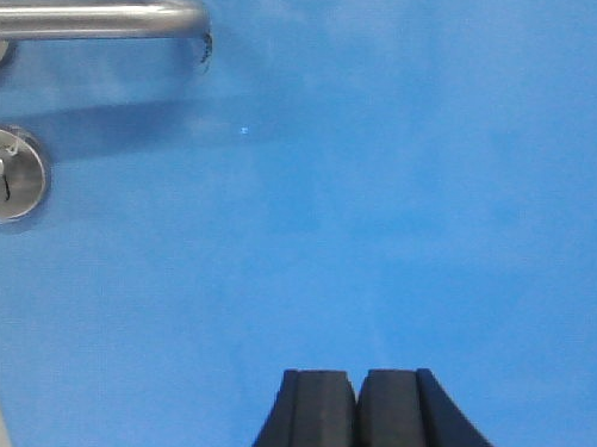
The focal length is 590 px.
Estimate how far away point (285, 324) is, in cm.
41.4
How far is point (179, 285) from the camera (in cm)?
39.8
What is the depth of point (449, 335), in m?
0.43
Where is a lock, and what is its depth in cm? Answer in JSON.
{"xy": [10, 160], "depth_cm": 34.5}
